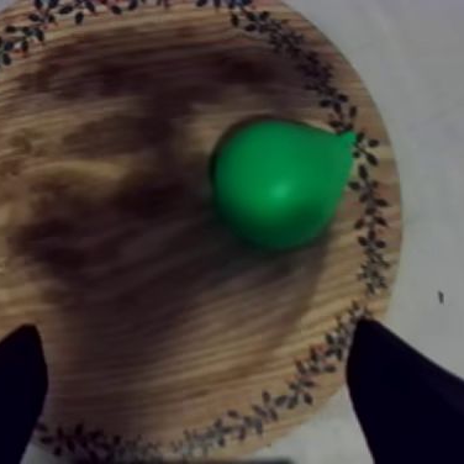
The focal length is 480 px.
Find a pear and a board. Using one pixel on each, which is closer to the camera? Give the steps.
Pear: at (281, 183), depth ≈ 22.0 cm
Board: at (98, 235), depth ≈ 26.5 cm
Depths: 22.0 < 26.5
Closer to the camera: pear
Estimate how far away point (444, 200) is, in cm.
29.0
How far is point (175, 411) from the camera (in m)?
0.271
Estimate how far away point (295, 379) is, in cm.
27.5
